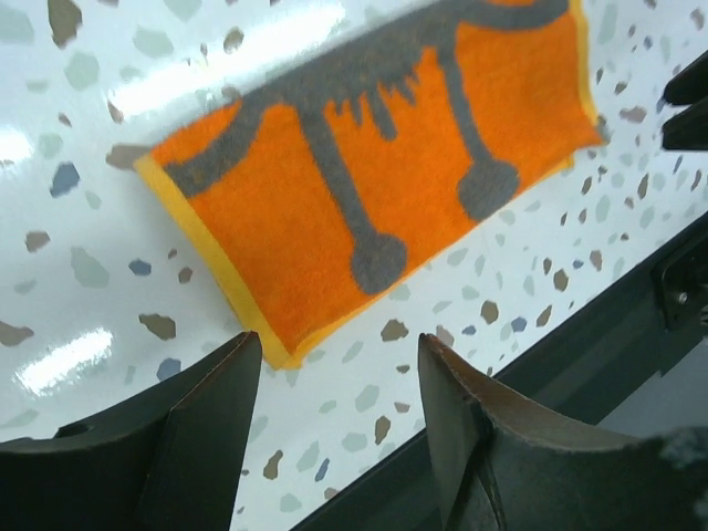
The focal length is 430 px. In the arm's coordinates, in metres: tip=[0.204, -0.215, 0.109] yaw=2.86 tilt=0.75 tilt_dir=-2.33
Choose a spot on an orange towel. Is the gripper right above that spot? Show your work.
Orange towel: pixel (376, 166)
Spot straight below the gripper: (284, 292)
Gap right in the picture ≈ 0.054 m
Gap up in the picture ≈ 0.062 m
Picture right, in the arm's axes = (cos(yaw), sin(yaw)) = (cos(2.86), sin(2.86)) = (-0.961, 0.278)
Picture up, in the arm's axes = (-sin(yaw), cos(yaw)) = (-0.278, -0.961)
Move = gap right × picture right + gap up × picture up = 0.054 × (-0.961, 0.278) + 0.062 × (-0.278, -0.961) = (-0.069, -0.045) m
Goal = tip + move = (0.204, -0.215) + (-0.069, -0.045) = (0.135, -0.260) m
Length of the move = √((-0.069)² + (-0.045)²) = 0.082 m
Lined up (within 0.02 m)? 0.082 ≥ 0.02, so no
